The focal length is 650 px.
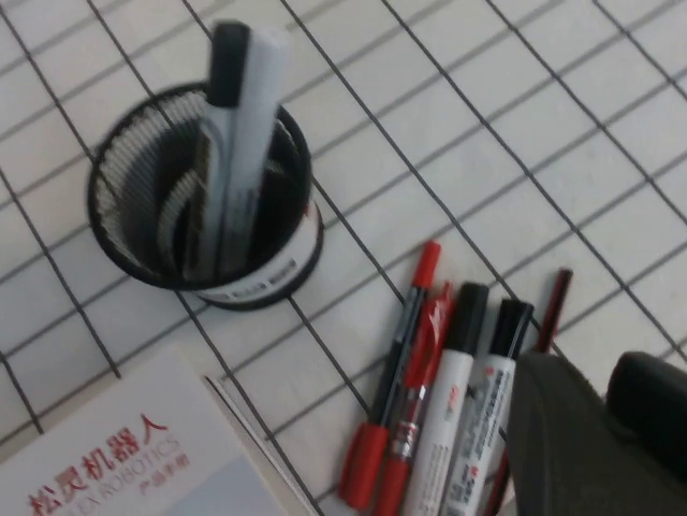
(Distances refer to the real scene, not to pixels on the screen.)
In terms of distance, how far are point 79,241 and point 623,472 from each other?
0.343 metres

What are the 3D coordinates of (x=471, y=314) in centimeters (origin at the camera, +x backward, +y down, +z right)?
(-32.4, 2.4, 6.7)

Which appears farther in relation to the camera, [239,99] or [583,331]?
[583,331]

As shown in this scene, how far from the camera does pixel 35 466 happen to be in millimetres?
278

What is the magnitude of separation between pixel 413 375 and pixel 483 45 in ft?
0.637

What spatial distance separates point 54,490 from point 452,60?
0.299 m

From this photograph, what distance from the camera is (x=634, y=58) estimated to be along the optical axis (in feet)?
1.199

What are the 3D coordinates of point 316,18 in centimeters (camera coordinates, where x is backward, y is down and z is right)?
(-39.1, -14.8, -1.2)

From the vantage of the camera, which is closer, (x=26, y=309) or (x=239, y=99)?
(x=239, y=99)

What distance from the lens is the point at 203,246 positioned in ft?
0.977

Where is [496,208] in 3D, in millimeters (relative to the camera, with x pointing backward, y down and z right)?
(-350, -32, 86)

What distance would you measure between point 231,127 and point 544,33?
211 millimetres

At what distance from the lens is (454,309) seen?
330 millimetres

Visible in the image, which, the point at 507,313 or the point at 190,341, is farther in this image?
the point at 190,341

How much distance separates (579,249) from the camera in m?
0.341

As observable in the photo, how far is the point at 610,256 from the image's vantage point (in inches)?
13.34

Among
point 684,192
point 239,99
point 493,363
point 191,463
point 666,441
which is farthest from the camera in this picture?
point 684,192

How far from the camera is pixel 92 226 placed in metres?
0.261

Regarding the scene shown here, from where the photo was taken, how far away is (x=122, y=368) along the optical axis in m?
0.349

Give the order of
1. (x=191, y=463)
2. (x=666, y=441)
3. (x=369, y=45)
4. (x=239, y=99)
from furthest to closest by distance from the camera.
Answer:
1. (x=369, y=45)
2. (x=191, y=463)
3. (x=239, y=99)
4. (x=666, y=441)

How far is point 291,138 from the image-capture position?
266mm

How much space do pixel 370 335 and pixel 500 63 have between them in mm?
172
